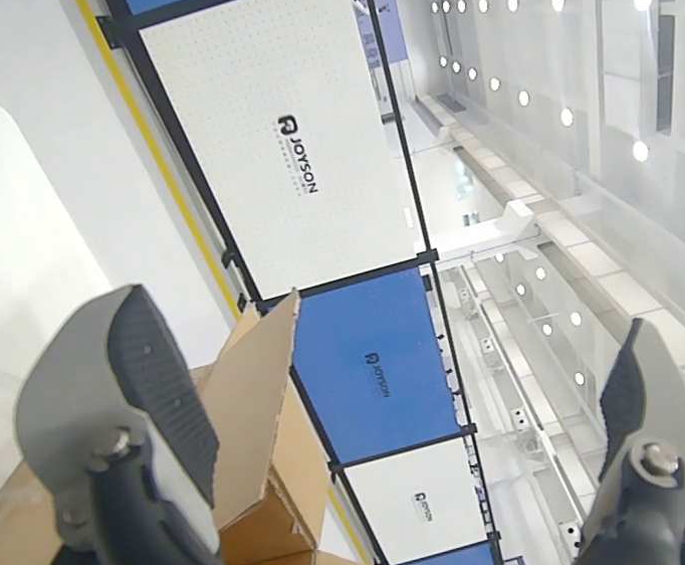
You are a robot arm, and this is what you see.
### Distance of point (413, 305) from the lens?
Approx. 289.1 centimetres.

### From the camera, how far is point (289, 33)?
Approx. 218.4 centimetres.

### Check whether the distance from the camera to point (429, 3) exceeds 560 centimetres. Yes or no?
Yes.

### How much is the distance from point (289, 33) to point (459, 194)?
Approx. 958.9 centimetres.

